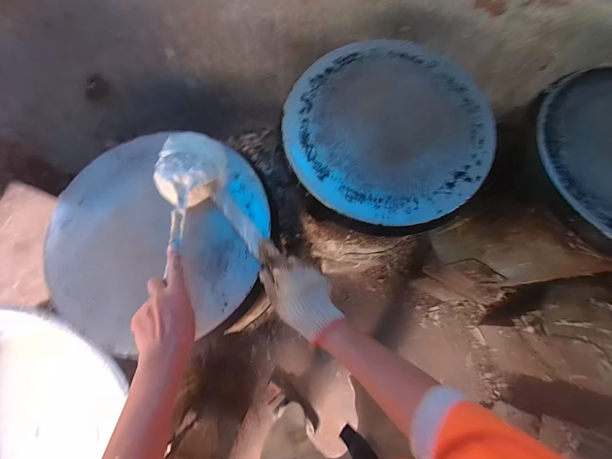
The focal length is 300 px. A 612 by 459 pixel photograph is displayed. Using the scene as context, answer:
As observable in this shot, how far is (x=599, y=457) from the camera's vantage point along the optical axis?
75.7 cm

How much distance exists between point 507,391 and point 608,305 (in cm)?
66.1

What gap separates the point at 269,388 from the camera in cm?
117.8

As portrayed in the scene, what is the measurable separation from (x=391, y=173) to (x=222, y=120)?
1.000 metres

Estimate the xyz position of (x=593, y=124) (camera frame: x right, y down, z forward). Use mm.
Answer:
(563, -206, 580)

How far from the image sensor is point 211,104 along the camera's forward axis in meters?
1.190

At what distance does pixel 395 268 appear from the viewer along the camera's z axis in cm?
129.1

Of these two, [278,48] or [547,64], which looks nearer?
[547,64]

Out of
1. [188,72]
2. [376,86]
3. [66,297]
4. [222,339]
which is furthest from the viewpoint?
[222,339]

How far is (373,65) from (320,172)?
9.32 inches

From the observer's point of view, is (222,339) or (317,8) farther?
(222,339)

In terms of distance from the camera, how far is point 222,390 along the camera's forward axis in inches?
46.28

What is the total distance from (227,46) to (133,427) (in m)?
1.019

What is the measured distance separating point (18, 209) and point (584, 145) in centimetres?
203.1

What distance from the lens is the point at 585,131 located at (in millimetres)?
592

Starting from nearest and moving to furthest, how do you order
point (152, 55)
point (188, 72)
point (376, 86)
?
point (376, 86), point (152, 55), point (188, 72)

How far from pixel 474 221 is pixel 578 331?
0.414 m

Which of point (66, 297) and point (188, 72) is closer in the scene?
point (66, 297)

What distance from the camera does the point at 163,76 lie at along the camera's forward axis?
92.7 centimetres

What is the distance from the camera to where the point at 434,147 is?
0.522 meters

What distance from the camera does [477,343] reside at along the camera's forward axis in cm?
121.1

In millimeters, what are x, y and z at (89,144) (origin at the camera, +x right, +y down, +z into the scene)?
(-610, -241, 837)

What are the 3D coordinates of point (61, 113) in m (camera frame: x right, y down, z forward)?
(-0.597, -0.283, 0.725)
